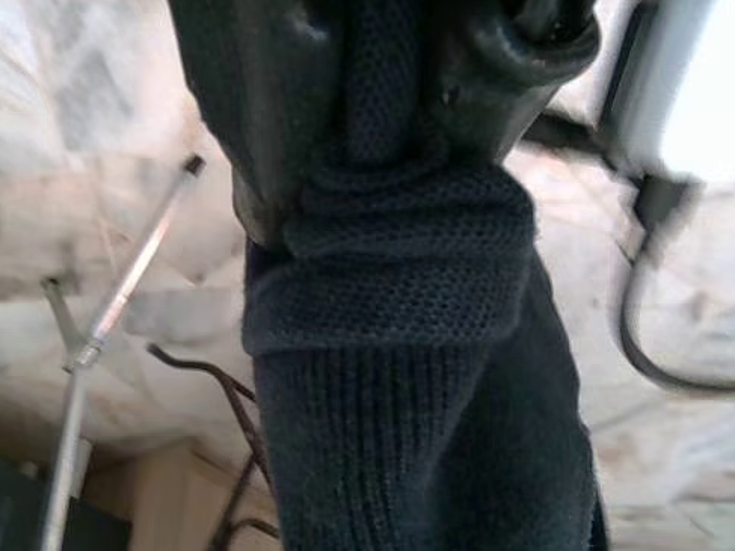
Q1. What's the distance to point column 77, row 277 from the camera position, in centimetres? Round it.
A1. 115 centimetres

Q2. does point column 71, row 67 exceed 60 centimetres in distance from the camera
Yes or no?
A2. Yes

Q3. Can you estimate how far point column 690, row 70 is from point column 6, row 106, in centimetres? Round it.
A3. 101 centimetres

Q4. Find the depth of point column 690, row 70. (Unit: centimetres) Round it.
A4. 15 centimetres

